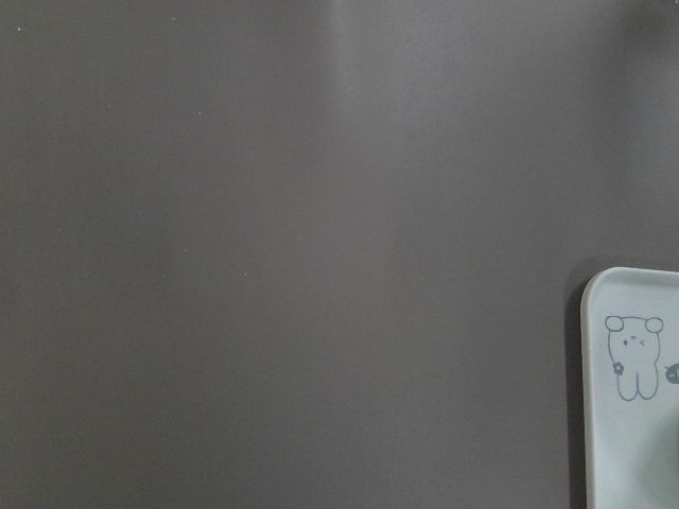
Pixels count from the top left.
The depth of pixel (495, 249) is 34.7 cm.
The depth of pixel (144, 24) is 28.5 cm.
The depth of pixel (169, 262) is 27.6 cm.
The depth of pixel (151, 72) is 28.4 cm.
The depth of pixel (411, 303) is 32.1 cm.
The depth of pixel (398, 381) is 31.2 cm.
